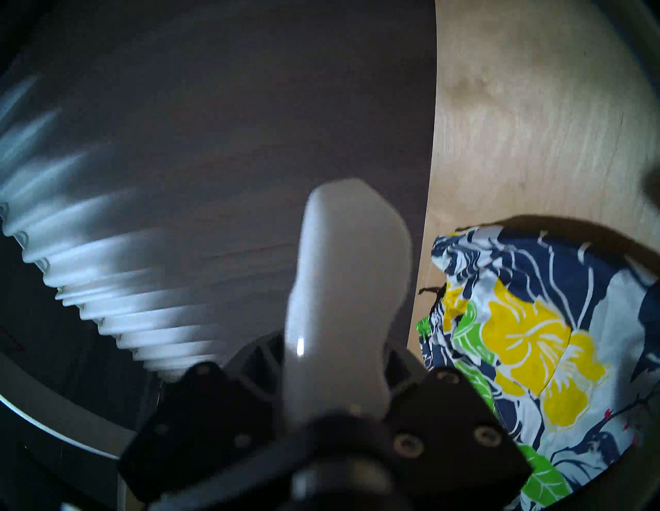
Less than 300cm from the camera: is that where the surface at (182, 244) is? Yes
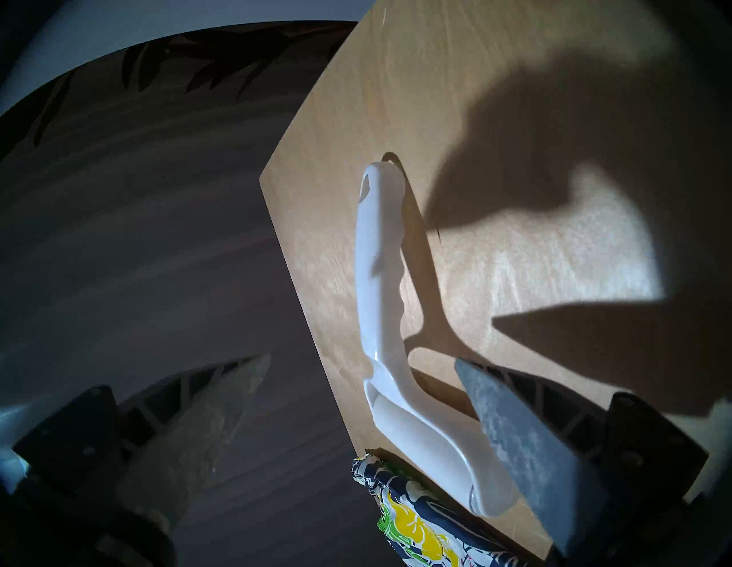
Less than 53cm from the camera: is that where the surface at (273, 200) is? Yes
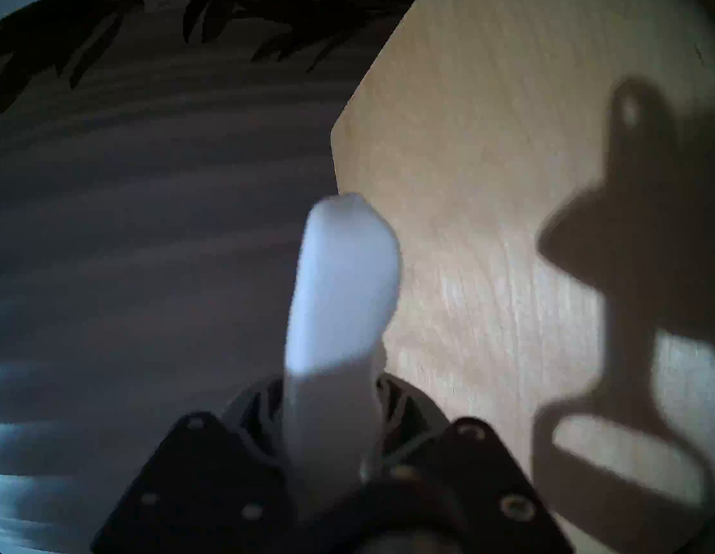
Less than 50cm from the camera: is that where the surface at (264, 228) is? No
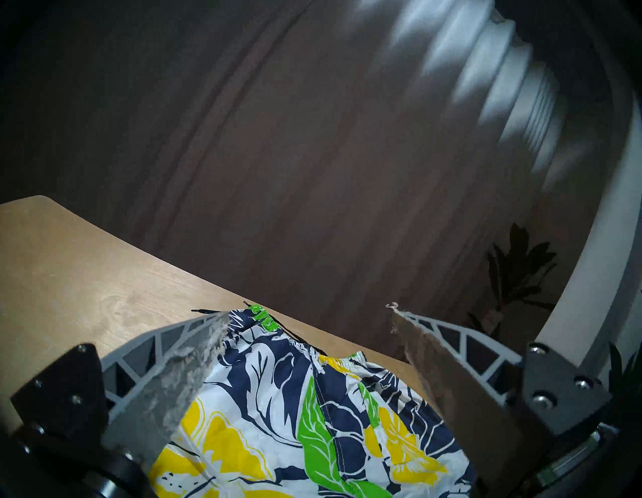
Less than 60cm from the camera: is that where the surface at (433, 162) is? No
